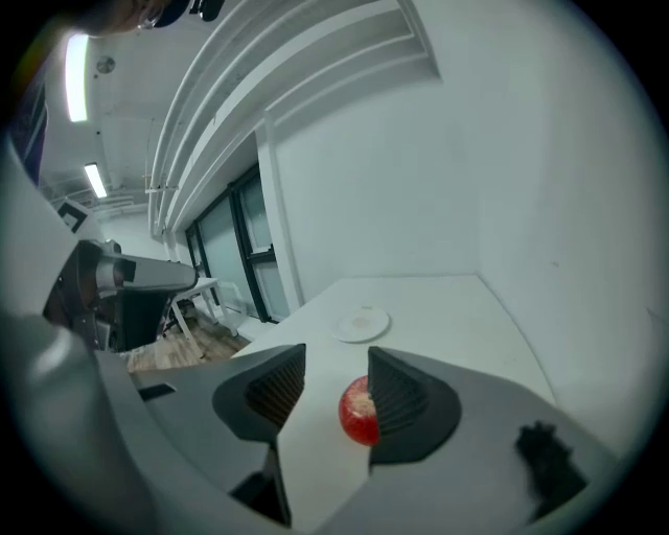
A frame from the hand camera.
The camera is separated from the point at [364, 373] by 9.4 in.
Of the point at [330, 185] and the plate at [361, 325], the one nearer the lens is the plate at [361, 325].
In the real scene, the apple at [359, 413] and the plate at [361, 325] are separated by 9.7 in, point to point.
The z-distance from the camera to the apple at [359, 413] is 4.9 in.
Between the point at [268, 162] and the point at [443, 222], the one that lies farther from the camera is the point at [268, 162].
